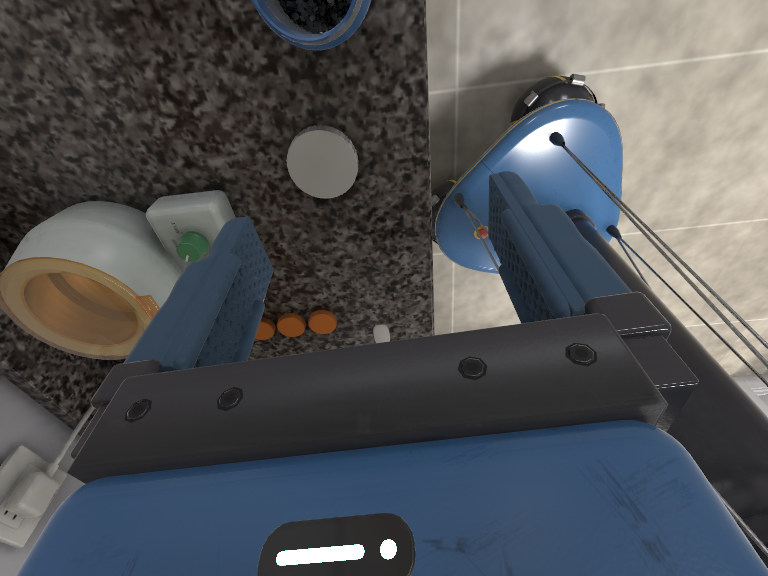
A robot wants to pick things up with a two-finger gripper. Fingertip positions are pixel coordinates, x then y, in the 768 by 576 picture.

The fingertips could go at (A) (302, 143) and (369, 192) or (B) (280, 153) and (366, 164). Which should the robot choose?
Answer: B

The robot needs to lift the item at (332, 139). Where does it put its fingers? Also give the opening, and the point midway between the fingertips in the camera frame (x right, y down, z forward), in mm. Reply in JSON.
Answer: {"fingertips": [[279, 146], [365, 175]], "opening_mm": 90, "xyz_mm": [-62, -129, 372]}

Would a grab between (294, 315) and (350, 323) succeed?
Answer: No

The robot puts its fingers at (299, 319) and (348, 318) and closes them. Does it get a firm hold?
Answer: No

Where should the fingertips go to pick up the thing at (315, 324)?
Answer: [[309, 303], [334, 334]]

